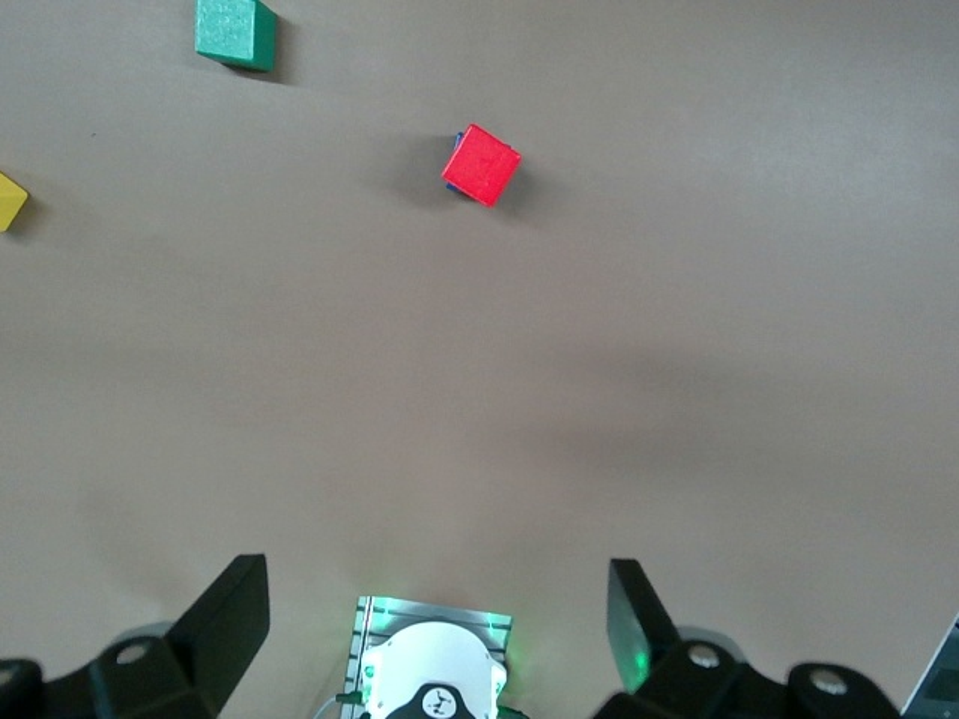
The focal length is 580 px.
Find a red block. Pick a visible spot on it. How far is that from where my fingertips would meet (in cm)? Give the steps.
Where the fingertips would meet: pixel (445, 572), depth ≈ 16.4 cm
Red block: pixel (481, 165), depth ≈ 48.4 cm
Forward = object depth - fingertip depth = 48.4 - 16.4 = 32.0 cm
Right of the fingertips ≈ 0.9 cm
Down from the fingertips ≈ -22.4 cm
Total distance = √(forward² + right² + down²) = √(32.0² + 0.9² + (-22.4)²) = 39.1 cm
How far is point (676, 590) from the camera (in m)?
0.736
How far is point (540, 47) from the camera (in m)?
0.533
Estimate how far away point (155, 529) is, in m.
0.683
